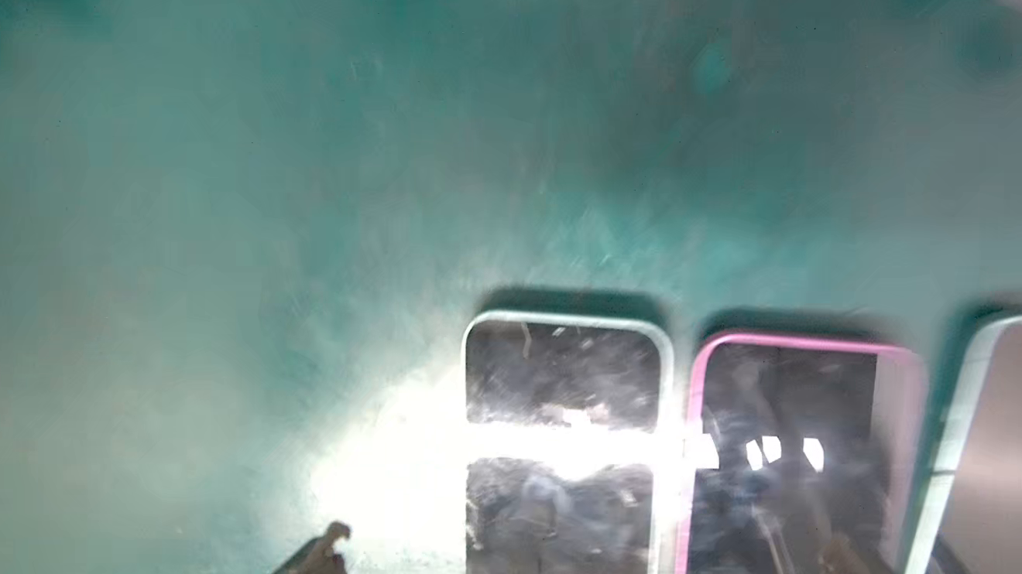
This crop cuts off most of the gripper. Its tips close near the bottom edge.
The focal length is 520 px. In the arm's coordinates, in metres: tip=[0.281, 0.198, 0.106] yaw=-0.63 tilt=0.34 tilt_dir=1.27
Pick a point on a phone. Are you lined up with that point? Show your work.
Phone: pixel (803, 408)
Spot straight below the gripper: (607, 377)
Offset right in the picture ≈ 0.066 m
Offset up in the picture ≈ -0.006 m
Picture right, in the arm's axes = (cos(yaw), sin(yaw)) = (cos(-0.63), sin(-0.63)) = (0.808, -0.589)
Picture up, in the arm's axes = (-sin(yaw), cos(yaw)) = (0.589, 0.808)
Move = offset right · picture right + offset up · picture up = 0.066 · (0.808, -0.589) + (-0.006) · (0.589, 0.808) = (0.050, -0.044) m
Target = tip + move = (0.281, 0.198) + (0.050, -0.044) = (0.331, 0.154) m
Distance to move = √(0.050² + (-0.044)²) = 0.067 m
Lined up (within 0.02 m)? 0.067 ≥ 0.02, so no
